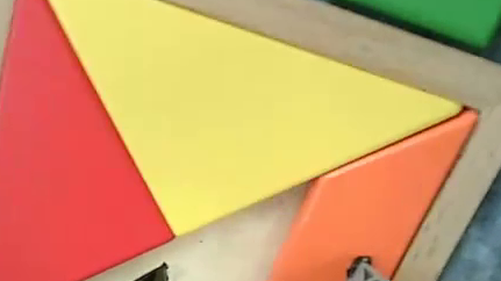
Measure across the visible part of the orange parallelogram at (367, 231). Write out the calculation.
True size: about 2.7 cm
Edge pixels: (304, 197), (404, 252)
Size in pixels = sqrt((404 - 304)^2 + (252 - 197)^2) = 114 px
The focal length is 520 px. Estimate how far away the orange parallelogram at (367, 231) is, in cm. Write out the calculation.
Distance = focal length * true size / size in pixels = 520 * 2.7 / 114 = 12.3 cm
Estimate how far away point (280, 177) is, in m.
0.119
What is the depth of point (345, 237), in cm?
12.3
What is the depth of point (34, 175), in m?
0.125
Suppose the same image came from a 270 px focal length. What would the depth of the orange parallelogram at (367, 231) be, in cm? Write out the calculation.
Distance = focal length * true size / size in pixels = 270 * 2.7 / 114 = 6.4 cm
